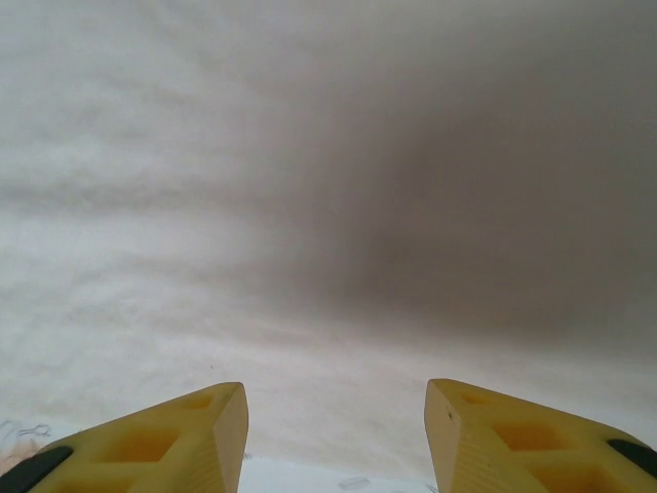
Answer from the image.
Q: i need the depth for the spot at pixel x=393, y=237
a: 128 millimeters
b: 220 millimeters
c: 378 millimeters
A: a
Q: Camera-to-spot at pixel x=186, y=110 range?
a: 31 millimeters
b: 66 millimeters
c: 138 millimeters
A: c
Q: Would the spot at pixel x=476, y=446 be farther from the viewpoint than the spot at pixel x=472, y=211?
a: No
b: Yes
A: a
Q: Along the viewing direction, how far away is the spot at pixel x=547, y=316?
a: 69 millimeters
b: 121 millimeters
A: b
Q: Camera-to-spot at pixel x=202, y=117 range?
a: 91 millimeters
b: 208 millimeters
c: 316 millimeters
d: 137 millimeters
A: d
Q: What's the camera's distance to the spot at pixel x=294, y=254?
a: 62 millimeters
b: 29 millimeters
c: 136 millimeters
A: c
